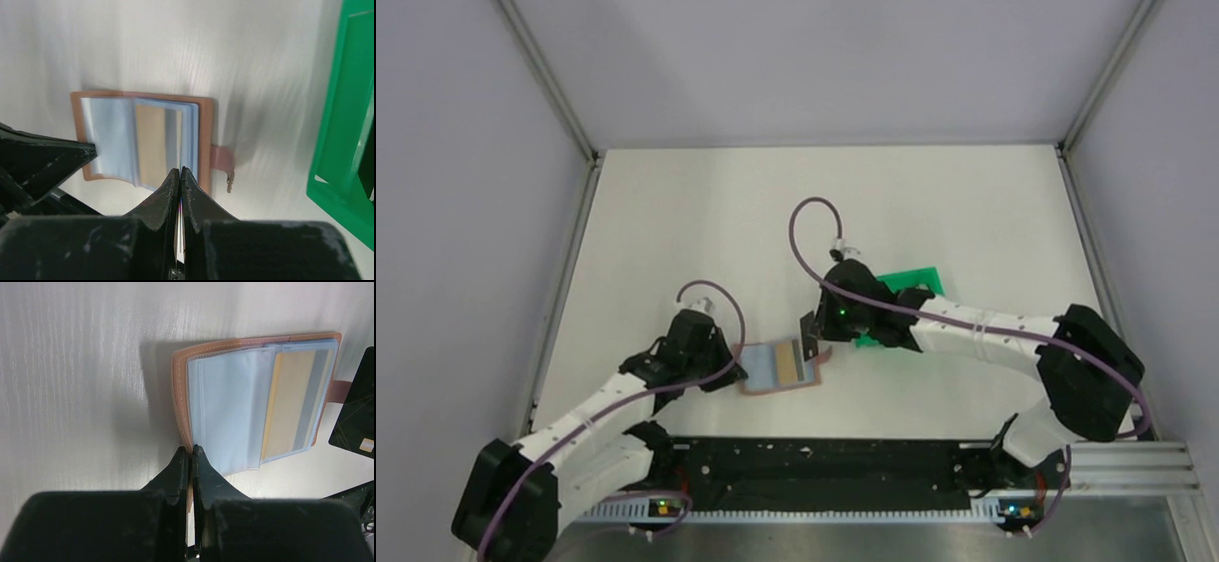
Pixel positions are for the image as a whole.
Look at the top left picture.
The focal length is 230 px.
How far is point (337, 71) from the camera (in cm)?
12.1
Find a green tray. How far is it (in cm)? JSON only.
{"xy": [342, 117], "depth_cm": 12.1}
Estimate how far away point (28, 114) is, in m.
0.331
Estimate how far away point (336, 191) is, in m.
0.127
